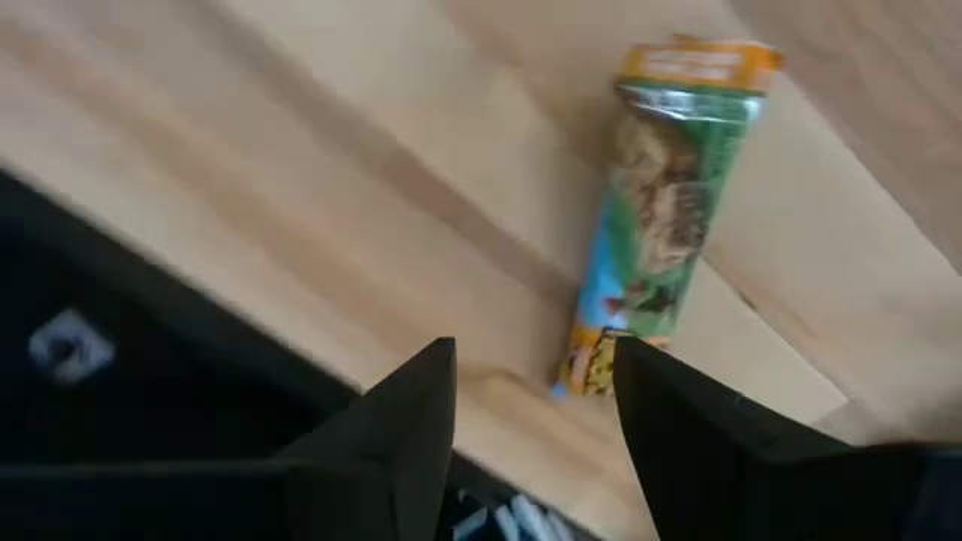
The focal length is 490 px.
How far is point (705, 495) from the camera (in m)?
0.067
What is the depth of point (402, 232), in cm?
16.9
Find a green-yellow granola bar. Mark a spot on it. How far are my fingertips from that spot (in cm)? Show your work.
Where the fingertips would meet: at (534, 356), depth: about 10.9 cm
Green-yellow granola bar: at (660, 226), depth: about 14.4 cm
Ahead = object depth - fingertip depth = 14.4 - 10.9 = 3.5 cm
Right of the fingertips: about 4.1 cm
Down from the fingertips: about -3.2 cm
Distance = sqrt(ahead^2 + right^2 + down^2) = sqrt(3.5^2 + 4.1^2 + (-3.2)^2) = 6.3 cm
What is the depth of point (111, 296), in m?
0.189
